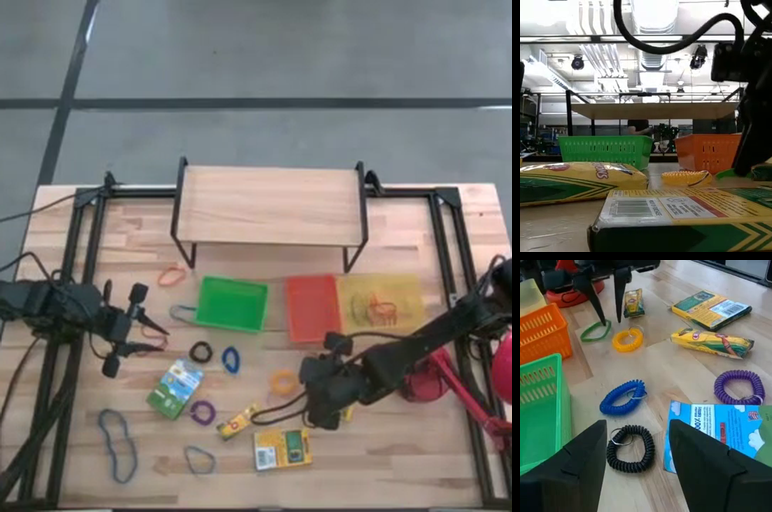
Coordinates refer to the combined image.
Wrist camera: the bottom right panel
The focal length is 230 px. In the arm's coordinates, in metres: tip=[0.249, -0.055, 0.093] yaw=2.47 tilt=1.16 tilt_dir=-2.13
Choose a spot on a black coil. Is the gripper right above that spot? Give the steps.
Black coil: at (630, 448)
Going straight down, the gripper lands at: (666, 504)
Gap right in the picture: about -0.027 m
Gap up in the picture: about 0.055 m
Picture right, in the arm's axes = (cos(yaw), sin(yaw)) = (cos(2.47), sin(2.47)) = (-0.783, 0.622)
Picture up, in the arm's axes = (-sin(yaw), cos(yaw)) = (-0.622, -0.783)
Move = gap right * picture right + gap up * picture up = -0.027 * (-0.783, 0.622) + 0.055 * (-0.622, -0.783) = (-0.013, -0.060) m
Goal = tip + move = (0.249, -0.055) + (-0.013, -0.060) = (0.236, -0.115) m
Length of the move = sqrt((-0.013)^2 + (-0.060)^2) = 0.061 m
Lined up (within 0.02 m)? 0.061 >= 0.02, so no
